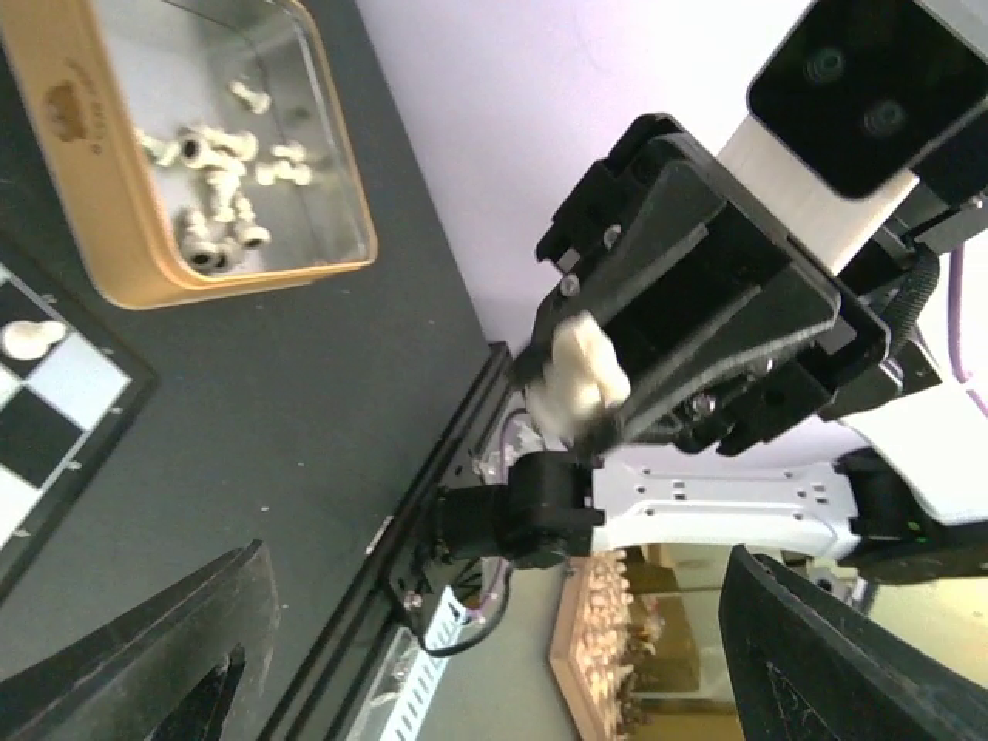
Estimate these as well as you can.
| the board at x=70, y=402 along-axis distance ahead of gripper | 15.2cm |
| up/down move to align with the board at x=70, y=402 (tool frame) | down by 5.0cm |
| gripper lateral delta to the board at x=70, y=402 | left by 18.6cm |
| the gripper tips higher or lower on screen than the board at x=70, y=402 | lower |
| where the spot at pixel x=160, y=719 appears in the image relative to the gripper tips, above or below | below |
